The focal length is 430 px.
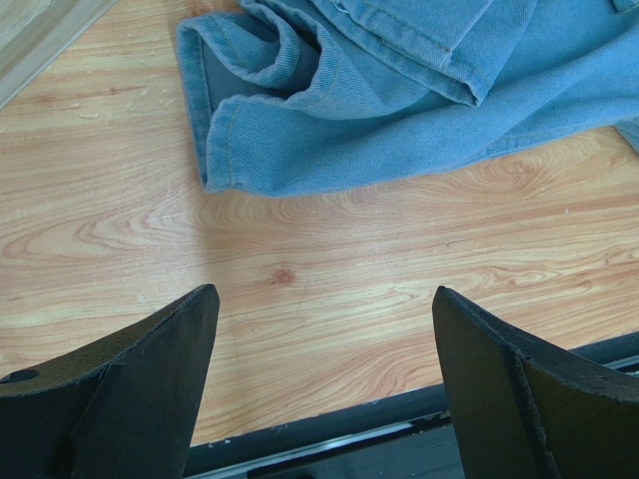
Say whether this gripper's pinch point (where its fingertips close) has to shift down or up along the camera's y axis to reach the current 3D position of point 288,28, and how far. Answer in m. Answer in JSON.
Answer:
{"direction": "up", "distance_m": 0.128}

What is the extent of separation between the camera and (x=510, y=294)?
350mm

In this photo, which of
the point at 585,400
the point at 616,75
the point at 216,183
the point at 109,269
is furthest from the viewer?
the point at 616,75

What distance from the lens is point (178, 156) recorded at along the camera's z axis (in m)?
0.278

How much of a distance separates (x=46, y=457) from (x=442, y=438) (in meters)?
0.363

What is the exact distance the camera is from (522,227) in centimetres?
34.1

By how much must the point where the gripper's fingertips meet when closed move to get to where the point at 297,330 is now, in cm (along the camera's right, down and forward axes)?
(-1.8, 4.7, 16.9)

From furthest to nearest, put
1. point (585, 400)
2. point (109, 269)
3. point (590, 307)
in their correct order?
point (590, 307)
point (109, 269)
point (585, 400)

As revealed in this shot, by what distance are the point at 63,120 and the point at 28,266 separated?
0.094m

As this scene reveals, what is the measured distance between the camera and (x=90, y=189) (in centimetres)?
27.2

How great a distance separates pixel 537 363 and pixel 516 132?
0.869ft

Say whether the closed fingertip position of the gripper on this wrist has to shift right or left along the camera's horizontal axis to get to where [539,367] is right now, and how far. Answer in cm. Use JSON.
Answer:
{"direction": "right", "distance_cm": 3.8}

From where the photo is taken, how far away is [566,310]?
36.5 cm

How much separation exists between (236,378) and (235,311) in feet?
0.171

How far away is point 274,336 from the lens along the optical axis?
31.5 cm

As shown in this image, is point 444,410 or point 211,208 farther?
point 444,410

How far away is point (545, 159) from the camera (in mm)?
333

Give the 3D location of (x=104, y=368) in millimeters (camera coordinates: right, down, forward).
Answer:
(-38, 23, 77)

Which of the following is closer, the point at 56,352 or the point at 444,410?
the point at 56,352

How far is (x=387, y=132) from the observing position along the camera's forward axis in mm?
275

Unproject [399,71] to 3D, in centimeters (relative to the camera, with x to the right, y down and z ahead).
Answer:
(5.0, -10.6, 27.1)

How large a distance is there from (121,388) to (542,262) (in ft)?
1.146

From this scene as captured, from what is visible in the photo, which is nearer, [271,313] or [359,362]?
[271,313]

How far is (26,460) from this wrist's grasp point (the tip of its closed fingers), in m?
0.100

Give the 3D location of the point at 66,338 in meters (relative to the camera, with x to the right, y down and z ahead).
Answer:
(-0.167, 0.066, 0.286)

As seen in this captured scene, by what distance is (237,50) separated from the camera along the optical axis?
0.777ft

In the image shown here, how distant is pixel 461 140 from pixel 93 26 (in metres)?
0.235
